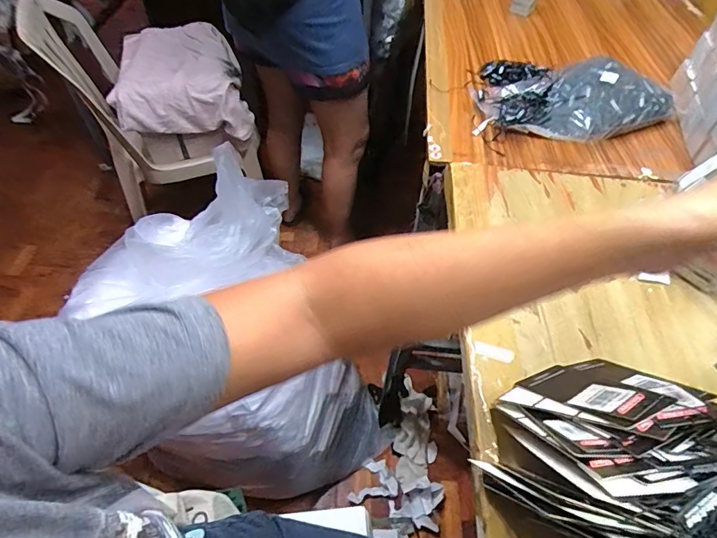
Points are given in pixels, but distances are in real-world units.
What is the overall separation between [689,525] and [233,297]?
0.857 ft

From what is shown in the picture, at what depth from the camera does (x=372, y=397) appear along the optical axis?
121.0cm

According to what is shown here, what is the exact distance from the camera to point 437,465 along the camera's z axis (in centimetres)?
113.4

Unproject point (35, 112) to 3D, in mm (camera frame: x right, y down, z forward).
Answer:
(-1465, -708, 1962)

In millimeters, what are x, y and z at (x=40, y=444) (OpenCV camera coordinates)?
(-132, 73, 180)

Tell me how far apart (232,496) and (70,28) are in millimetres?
1358

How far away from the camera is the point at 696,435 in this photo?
25.6 centimetres

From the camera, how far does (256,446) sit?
2.744 ft

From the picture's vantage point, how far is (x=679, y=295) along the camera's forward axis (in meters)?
0.449

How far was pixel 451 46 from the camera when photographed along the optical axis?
0.803 metres

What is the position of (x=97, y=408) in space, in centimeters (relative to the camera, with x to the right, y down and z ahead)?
(-11.5, 6.1, 19.0)

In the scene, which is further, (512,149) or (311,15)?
(311,15)

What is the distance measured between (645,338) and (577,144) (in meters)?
0.315

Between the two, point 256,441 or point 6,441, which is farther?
point 256,441

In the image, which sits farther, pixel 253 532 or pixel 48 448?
pixel 253 532

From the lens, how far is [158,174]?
126.8 cm

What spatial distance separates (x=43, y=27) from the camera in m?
1.116

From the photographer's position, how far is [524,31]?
2.884ft

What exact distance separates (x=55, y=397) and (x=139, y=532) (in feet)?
0.272

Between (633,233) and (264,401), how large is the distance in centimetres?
68.4

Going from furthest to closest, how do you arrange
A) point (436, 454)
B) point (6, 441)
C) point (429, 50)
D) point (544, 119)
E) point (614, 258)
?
point (436, 454) > point (429, 50) > point (544, 119) > point (614, 258) > point (6, 441)

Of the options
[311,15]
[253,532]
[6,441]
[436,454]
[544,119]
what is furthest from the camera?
[436,454]

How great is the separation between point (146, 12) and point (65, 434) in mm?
2710
